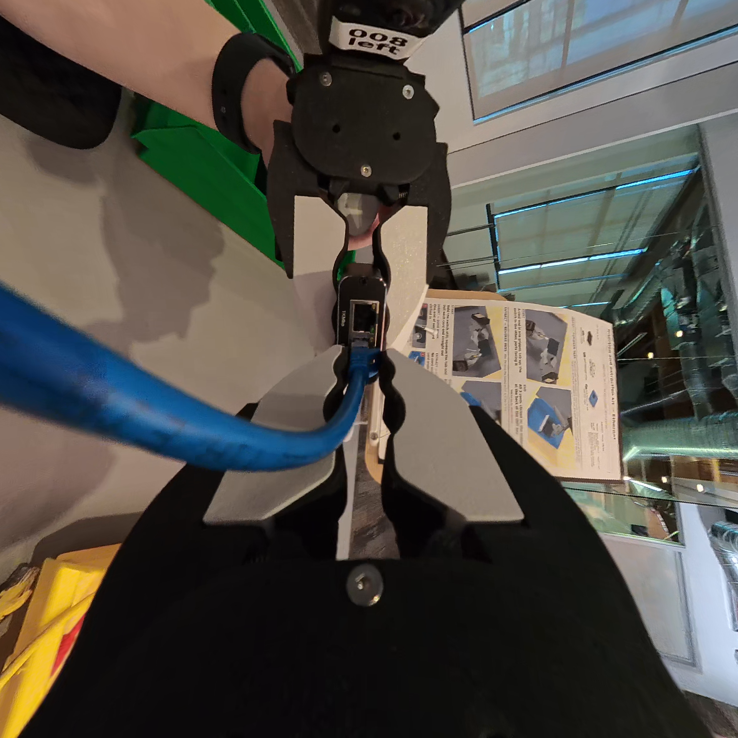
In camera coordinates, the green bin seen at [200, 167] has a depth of 31.6 centimetres.
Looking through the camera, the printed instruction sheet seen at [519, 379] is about 50.6 centimetres away.
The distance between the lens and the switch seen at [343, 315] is 14.2 centimetres.
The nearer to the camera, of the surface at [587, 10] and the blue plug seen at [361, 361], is the blue plug seen at [361, 361].
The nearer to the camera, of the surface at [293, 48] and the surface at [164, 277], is the surface at [164, 277].
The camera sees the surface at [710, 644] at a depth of 267.3 centimetres.
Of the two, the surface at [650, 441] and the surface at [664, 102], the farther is the surface at [650, 441].
